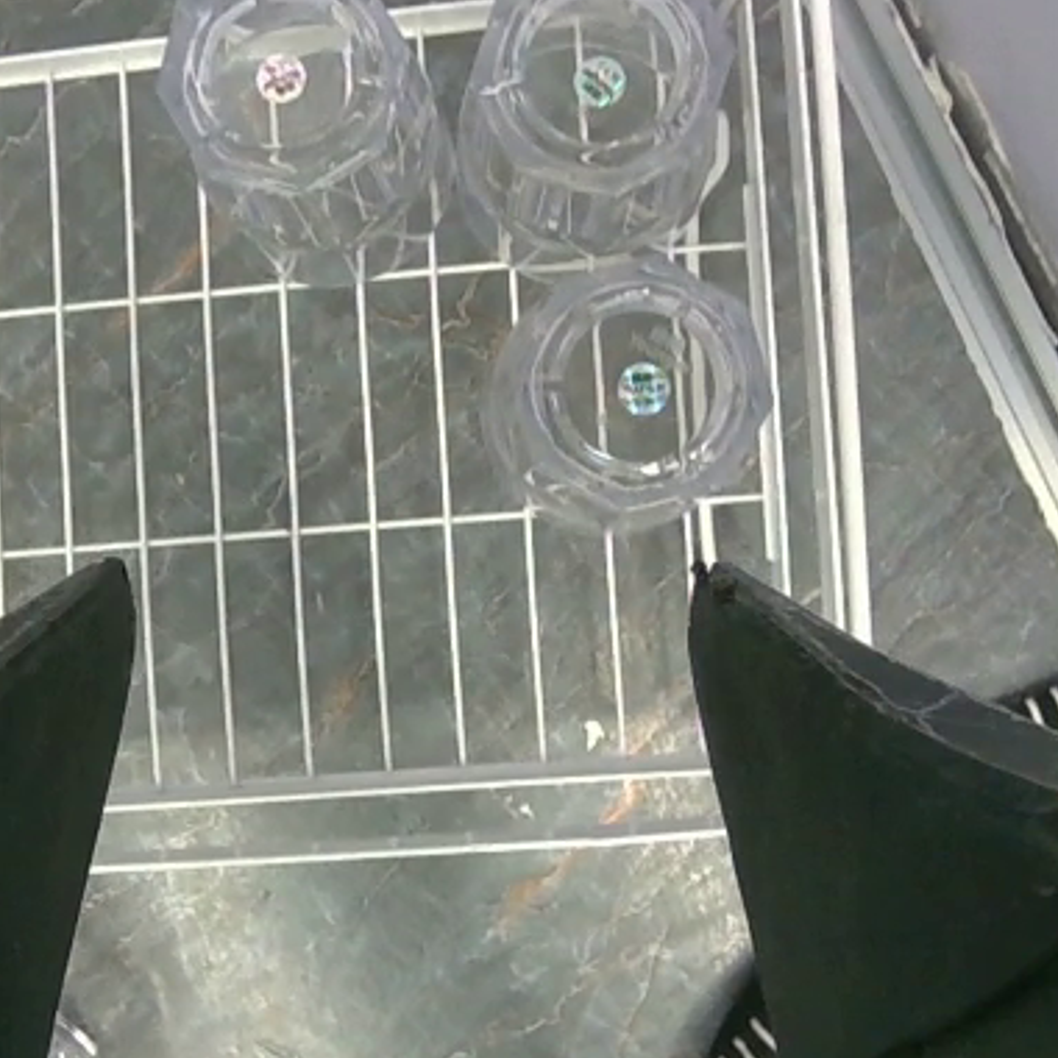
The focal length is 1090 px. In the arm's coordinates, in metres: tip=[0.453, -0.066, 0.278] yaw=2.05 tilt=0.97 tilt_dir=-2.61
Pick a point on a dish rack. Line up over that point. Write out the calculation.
Dish rack: pixel (393, 666)
Where the gripper would land: (466, 573)
Error right in the picture ≈ -0.028 m
Error up in the picture ≈ -0.036 m
Picture right, in the arm's axes = (cos(yaw), sin(yaw)) = (cos(2.05), sin(2.05)) = (-0.461, 0.887)
Picture up, in the arm's axes = (-sin(yaw), cos(yaw)) = (-0.887, -0.461)
Move = error right · picture right + error up · picture up = -0.028 · (-0.461, 0.887) + (-0.036) · (-0.887, -0.461) = (0.045, -0.008) m
Goal = tip + move = (0.453, -0.066) + (0.045, -0.008) = (0.498, -0.074) m
Length of the move = √(0.045² + (-0.008)²) = 0.046 m
Lined up before the move (within 0.02 m)? 0.046 ≥ 0.02, so no
